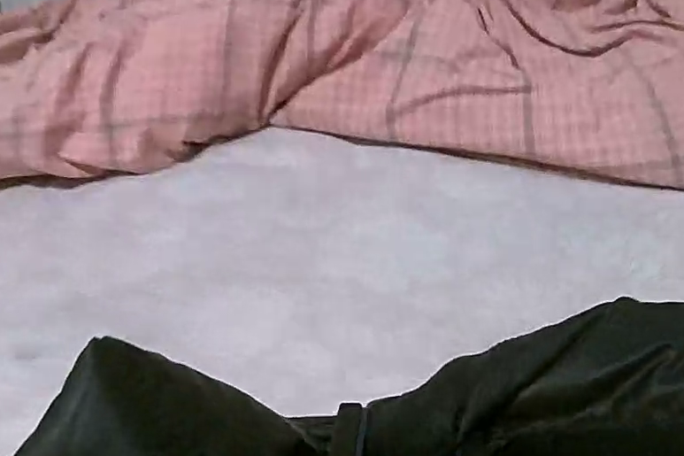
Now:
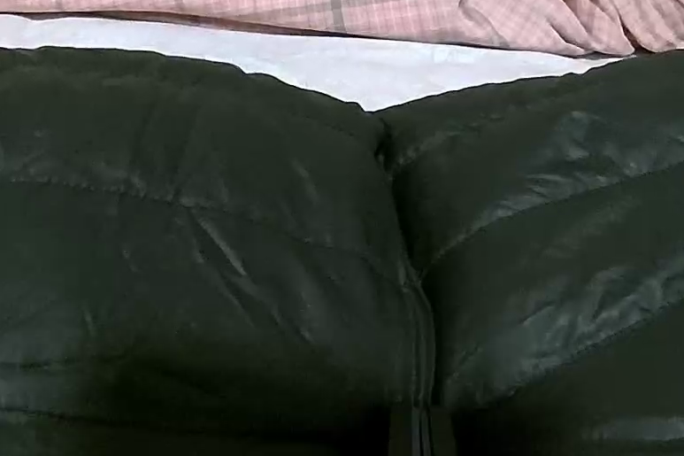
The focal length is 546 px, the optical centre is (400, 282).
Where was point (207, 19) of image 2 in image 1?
[555, 166]
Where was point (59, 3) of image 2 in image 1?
[392, 134]
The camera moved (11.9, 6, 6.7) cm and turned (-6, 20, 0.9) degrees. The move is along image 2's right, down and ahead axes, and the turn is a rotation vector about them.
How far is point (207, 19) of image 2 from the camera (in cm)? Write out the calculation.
Same point in image 1: (555, 166)
Lens distortion: too large to triangulate
Estimated depth ≈ 36.1 cm
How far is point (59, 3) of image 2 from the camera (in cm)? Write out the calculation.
Same point in image 1: (392, 134)
Lens distortion: too large to triangulate
Estimated depth ≈ 33.9 cm
